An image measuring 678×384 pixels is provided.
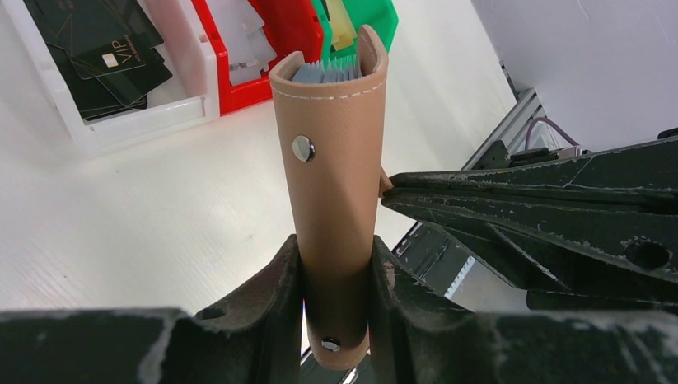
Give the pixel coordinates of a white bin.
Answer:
[142,124]

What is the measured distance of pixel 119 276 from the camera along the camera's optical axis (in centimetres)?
31.1

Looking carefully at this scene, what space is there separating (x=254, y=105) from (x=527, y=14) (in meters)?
0.625

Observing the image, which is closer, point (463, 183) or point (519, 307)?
point (463, 183)

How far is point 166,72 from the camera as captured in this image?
1.086 ft

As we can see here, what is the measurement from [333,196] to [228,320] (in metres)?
0.039

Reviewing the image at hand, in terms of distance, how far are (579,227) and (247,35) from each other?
1.225 ft

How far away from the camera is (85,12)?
0.300 m

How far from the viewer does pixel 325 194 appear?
0.091 metres

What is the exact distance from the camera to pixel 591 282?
0.423ft

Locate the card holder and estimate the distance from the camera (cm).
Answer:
(332, 161), 8.6 cm

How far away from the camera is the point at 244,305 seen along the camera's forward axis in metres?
0.077

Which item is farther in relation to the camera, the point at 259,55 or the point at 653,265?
the point at 259,55

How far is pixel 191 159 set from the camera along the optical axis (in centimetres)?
35.6

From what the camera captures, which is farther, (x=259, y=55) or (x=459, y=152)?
(x=459, y=152)

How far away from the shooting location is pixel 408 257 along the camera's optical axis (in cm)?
50.5

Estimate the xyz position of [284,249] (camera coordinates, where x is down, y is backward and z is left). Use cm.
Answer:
(2.0, -12.2, 1.9)

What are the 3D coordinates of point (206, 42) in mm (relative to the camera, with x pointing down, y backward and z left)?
(-125, -297, 111)

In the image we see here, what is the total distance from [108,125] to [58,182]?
70mm
